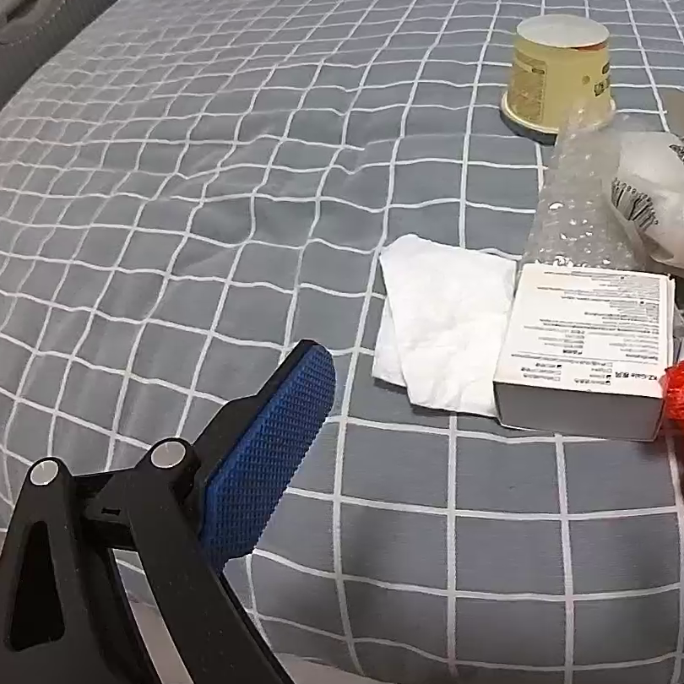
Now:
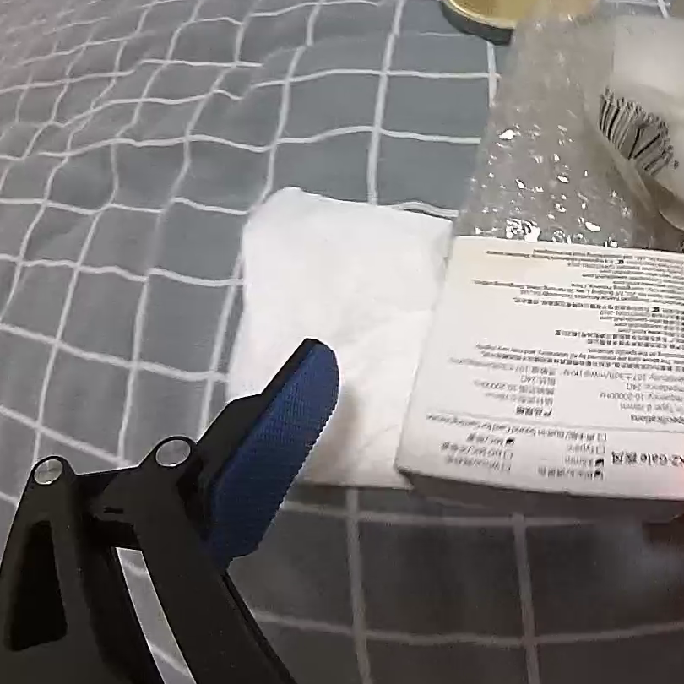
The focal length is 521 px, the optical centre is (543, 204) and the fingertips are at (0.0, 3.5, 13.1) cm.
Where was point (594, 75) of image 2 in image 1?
[608, 169]
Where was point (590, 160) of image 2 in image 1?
[605, 222]
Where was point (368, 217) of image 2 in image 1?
[462, 256]
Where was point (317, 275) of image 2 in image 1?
[430, 290]
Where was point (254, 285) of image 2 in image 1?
[391, 294]
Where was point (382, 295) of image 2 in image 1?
[473, 304]
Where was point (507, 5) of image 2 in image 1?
[550, 117]
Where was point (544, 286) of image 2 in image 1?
[578, 290]
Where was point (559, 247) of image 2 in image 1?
[586, 270]
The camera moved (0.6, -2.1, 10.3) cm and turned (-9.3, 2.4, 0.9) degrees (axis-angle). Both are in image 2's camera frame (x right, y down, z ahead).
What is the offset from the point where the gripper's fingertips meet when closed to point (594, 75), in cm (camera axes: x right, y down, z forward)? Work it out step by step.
Same point in image 1: (608, 169)
Lens distortion: small
With the camera's turn undone = (608, 169) rotated by (9.3, -2.4, -0.9) degrees = (586, 82)
Disparity in x = 586 - 594 = -8 px, too small to triangulate
Depth ~ 16.5 cm
Right of the camera = (x - centre x) * depth / focal length = (594 - 543) * 16.5 / 521 = 1.6 cm
Down from the camera = (y - centre y) * depth / focal length = (75 - 204) * 16.5 / 521 = -4.1 cm
Offset = (right, down, depth) - fingertips = (1.6, -4.1, 16.5) - (0.0, 3.5, 13.1) = (1.6, -7.6, 3.4) cm
Would the fingertips close on that exact spot? no
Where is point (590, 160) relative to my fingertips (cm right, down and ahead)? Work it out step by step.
Same point in image 1: (605, 222)
Lens distortion: small
With the camera's turn undone = (605, 222) rotated by (9.3, -2.4, -0.9) degrees = (583, 136)
Disparity in y = 136 - 160 = -24 px
Pixels from centre = 136 - 204 = -68 px
Depth = (focal length * move down - pixels from centre * move ahead) / disparity = (521 * (-2.1) - (-68) * 10.3) / (-24) = (-1094.1 - (-700.4)) / (-24) = -393.7 / (-24) = 16.4 cm
Right of the camera = (x - centre x) * depth / focal length = (590 - 543) * 16.4 / 521 = 1.5 cm
Down from the camera = (y - centre y) * depth / focal length = (160 - 204) * 16.4 / 521 = -1.4 cm
Offset = (right, down, depth) - fingertips = (1.5, -1.4, 16.4) - (0.0, 3.5, 13.1) = (1.5, -4.9, 3.3) cm
Would the fingertips close on that exact spot? no
